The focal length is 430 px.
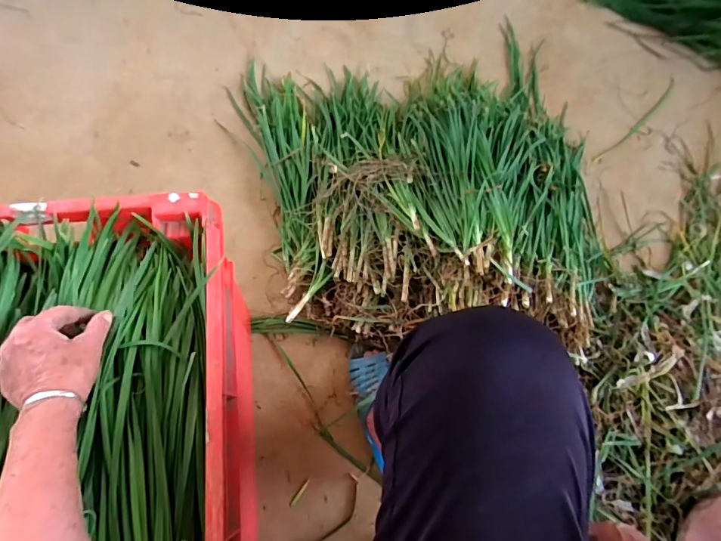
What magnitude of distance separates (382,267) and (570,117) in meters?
0.69

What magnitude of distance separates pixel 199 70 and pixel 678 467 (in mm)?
1226

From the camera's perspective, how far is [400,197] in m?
0.77

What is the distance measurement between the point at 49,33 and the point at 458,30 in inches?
40.56

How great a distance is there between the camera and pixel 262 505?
68.5 centimetres

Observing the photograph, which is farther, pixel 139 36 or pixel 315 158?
pixel 139 36

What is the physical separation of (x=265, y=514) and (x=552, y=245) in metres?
0.64

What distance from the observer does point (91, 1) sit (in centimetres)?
108.4

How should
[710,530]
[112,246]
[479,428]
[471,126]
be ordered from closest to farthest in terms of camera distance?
[479,428] < [112,246] < [710,530] < [471,126]

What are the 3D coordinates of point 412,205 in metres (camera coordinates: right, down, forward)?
(0.091, -0.113, 0.750)

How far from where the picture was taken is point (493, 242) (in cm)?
68.1

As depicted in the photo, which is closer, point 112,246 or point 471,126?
point 112,246

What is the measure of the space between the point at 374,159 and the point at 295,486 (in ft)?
2.00

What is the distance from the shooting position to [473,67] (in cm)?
109.9

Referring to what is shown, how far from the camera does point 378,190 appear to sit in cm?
78.7

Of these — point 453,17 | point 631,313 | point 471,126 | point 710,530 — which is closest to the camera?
point 710,530

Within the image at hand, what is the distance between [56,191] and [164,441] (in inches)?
26.85

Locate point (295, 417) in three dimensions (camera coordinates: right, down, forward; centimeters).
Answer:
(-11.0, 25.1, 73.0)

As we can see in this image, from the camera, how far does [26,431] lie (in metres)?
0.34

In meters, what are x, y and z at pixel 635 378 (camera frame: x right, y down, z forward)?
(0.454, 0.179, 0.703)

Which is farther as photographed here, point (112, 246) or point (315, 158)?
point (315, 158)

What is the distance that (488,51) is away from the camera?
3.674ft

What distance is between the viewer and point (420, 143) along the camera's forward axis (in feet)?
2.84
